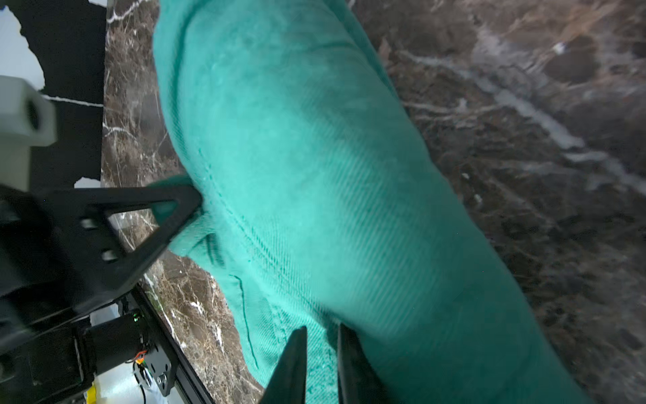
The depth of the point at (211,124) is 9.6 cm.
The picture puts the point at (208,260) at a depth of 16.4 cm.
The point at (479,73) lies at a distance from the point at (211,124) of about 12.4 cm.
